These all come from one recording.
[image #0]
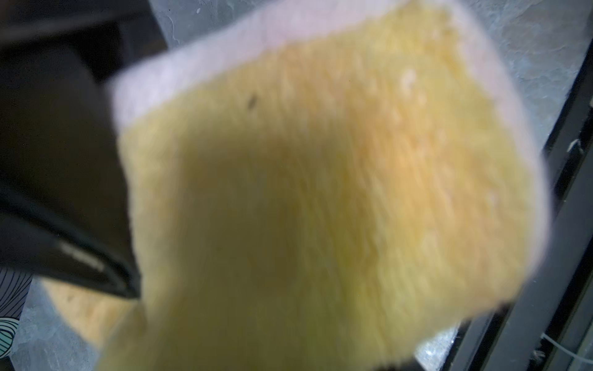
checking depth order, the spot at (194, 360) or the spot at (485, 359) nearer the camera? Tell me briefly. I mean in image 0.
The closer one is the spot at (194, 360).
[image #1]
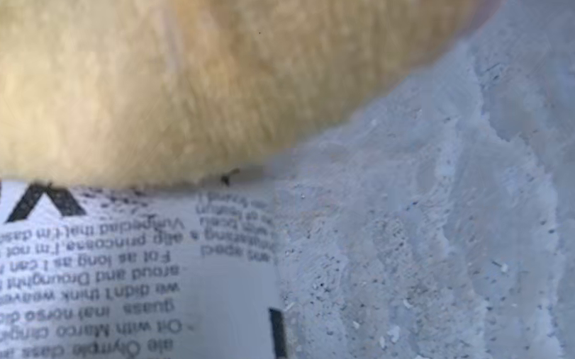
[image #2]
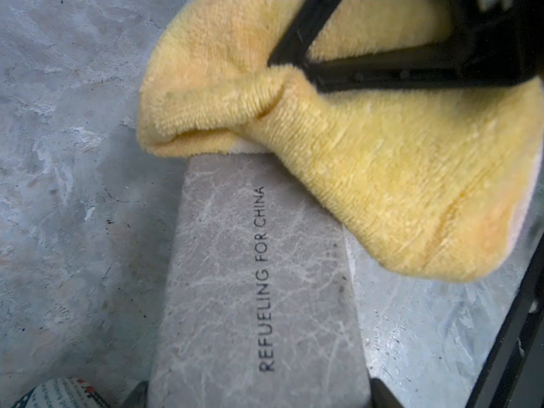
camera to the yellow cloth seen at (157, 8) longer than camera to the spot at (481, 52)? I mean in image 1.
Nope
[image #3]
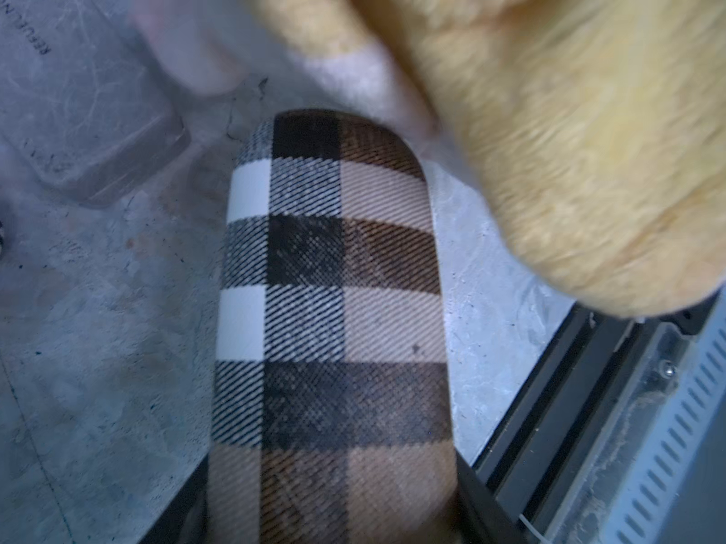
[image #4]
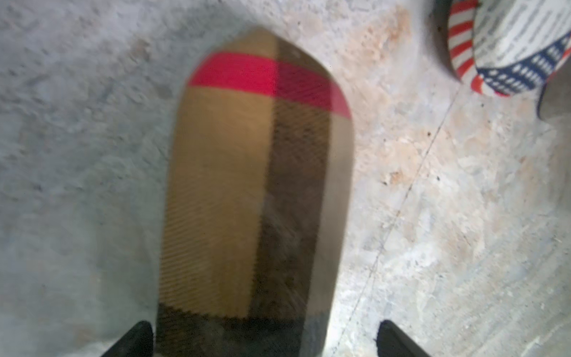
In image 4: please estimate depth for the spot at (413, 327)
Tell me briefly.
Depth: 15.4 cm.
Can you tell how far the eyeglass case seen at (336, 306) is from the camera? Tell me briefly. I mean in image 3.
It's about 7.6 cm away.
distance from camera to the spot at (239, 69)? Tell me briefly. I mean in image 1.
Roughly 6.6 cm from the viewpoint.
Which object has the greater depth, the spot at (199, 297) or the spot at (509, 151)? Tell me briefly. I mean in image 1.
That's the spot at (509, 151).
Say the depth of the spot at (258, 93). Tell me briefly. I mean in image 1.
6.8 cm or so.
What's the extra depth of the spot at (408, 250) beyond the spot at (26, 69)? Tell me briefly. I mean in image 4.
It's 7.2 cm deeper.
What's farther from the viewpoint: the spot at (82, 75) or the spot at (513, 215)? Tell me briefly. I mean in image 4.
the spot at (513, 215)
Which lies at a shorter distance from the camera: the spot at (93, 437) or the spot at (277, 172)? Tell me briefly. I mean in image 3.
The spot at (277, 172).
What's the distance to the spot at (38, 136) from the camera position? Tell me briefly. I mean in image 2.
Estimated at 23.3 cm.
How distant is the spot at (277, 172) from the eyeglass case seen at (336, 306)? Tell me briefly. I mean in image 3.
3.7 cm or so.
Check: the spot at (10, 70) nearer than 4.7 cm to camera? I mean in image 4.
Nope
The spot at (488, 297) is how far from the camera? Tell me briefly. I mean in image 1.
Depth: 19.5 cm.
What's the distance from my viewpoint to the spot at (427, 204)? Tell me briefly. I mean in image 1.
Roughly 21.1 cm from the viewpoint.
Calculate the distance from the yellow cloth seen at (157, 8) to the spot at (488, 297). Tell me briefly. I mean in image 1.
About 16.9 cm.
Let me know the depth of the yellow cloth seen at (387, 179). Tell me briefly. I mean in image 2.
It's roughly 10.7 cm from the lens.
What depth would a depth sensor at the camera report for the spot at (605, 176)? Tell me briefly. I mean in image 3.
I'd say 6.7 cm.
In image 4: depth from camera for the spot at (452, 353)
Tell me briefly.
17.3 cm, roughly.
